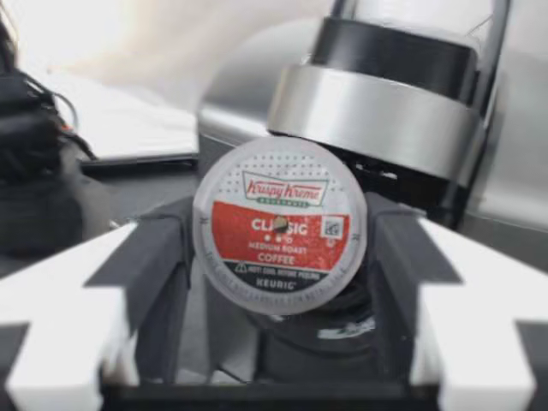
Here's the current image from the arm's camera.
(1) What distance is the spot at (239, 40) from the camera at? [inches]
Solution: 35.6
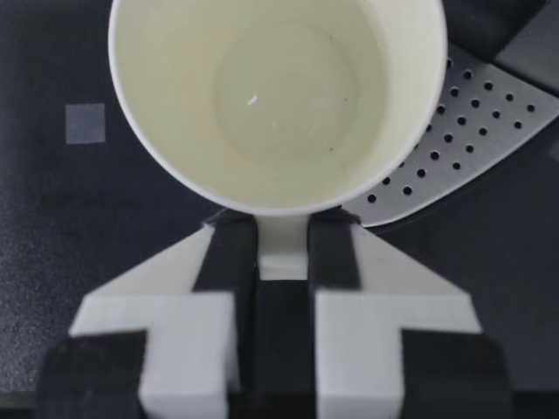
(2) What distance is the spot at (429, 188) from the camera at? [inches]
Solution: 8.6
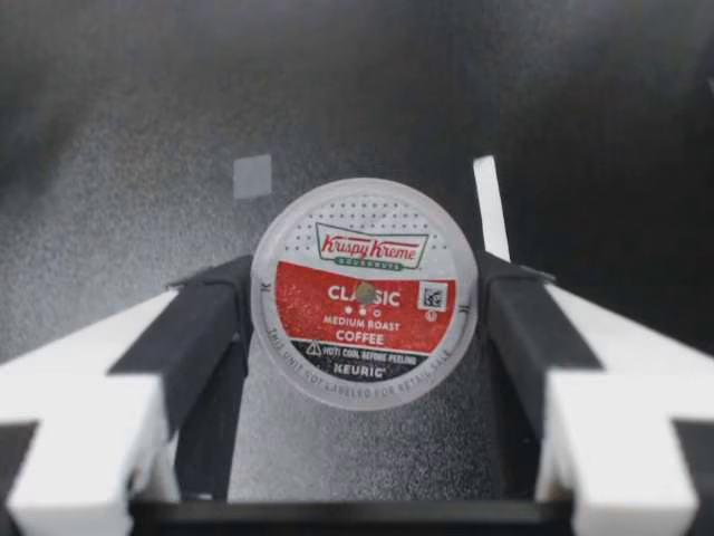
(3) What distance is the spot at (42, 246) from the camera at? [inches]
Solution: 13.4
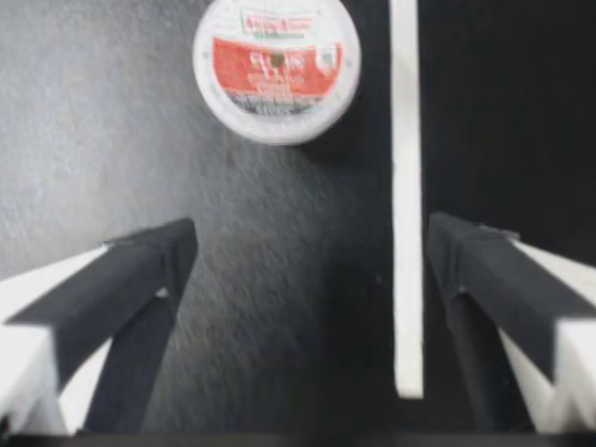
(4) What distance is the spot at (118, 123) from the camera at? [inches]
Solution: 9.1
